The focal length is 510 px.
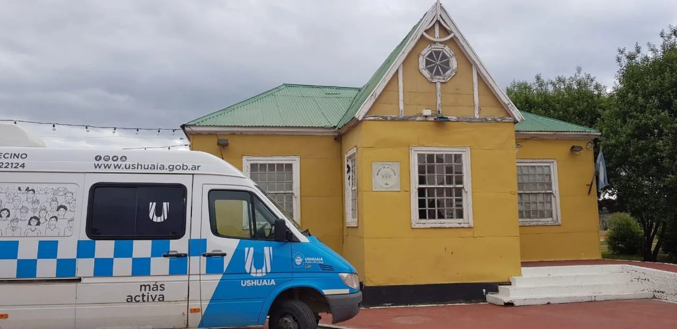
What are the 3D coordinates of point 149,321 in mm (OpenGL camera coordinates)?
(-2291, -1907, -6188)

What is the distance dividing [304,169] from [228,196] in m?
5.16

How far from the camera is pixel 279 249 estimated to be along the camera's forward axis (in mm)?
6469

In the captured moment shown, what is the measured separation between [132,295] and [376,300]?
195 inches

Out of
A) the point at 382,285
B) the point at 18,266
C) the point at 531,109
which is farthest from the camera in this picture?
the point at 531,109

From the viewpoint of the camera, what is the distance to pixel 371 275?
9734 mm

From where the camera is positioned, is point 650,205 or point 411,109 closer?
point 411,109

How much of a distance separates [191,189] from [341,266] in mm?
2166

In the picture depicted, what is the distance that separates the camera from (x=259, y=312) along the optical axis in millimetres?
6336

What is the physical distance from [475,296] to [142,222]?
6633 mm

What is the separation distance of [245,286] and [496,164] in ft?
20.3

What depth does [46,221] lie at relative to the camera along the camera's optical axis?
20.3 ft

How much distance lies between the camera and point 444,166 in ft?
34.0

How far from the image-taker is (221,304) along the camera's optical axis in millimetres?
6285

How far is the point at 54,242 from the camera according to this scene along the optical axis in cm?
614

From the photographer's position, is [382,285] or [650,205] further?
[650,205]

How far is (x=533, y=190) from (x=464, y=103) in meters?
4.02

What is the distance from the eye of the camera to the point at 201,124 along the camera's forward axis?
11.2 meters

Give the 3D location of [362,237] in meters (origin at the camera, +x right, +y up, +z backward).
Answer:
(0.47, -1.42, -9.90)

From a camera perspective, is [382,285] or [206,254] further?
[382,285]

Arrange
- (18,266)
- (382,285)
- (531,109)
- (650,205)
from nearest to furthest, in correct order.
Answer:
(18,266) < (382,285) < (650,205) < (531,109)

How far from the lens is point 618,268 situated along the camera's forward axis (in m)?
10.9

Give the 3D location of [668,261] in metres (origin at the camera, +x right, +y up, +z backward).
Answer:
(10.30, -3.02, -15.91)
